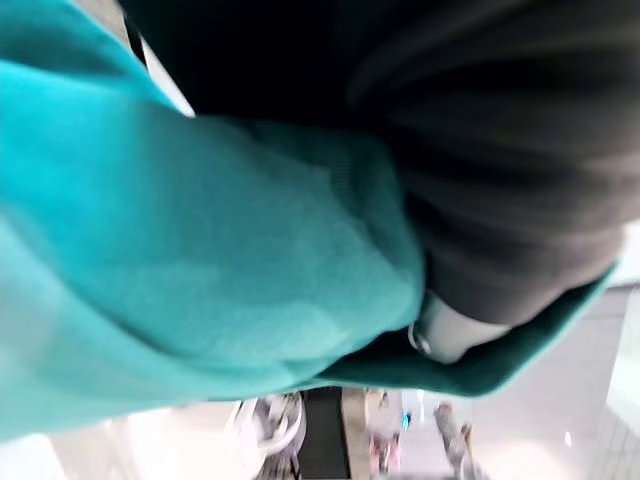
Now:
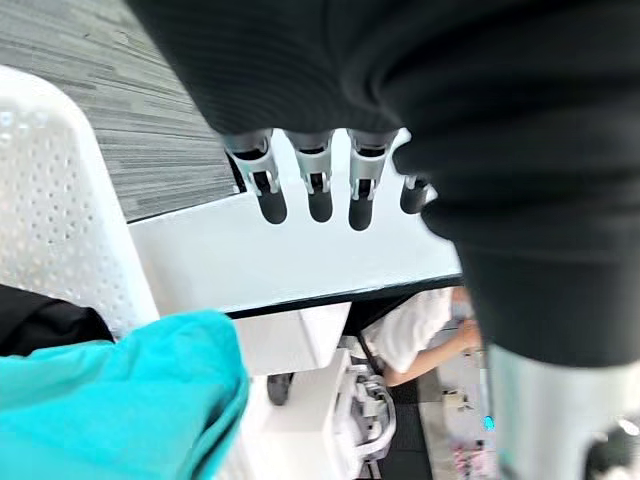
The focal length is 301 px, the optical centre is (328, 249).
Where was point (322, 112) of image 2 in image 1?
moved
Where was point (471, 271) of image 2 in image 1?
on the gripper
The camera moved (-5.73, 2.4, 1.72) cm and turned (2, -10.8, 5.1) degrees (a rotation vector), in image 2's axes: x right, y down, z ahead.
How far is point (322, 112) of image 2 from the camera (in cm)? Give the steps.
Same point in image 1: it moved, so can't triangulate
Depth ≈ 8.4 cm
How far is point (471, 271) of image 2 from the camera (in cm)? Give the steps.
Same point in image 1: it moves with the camera, so can't triangulate
Depth ≈ 8.1 cm
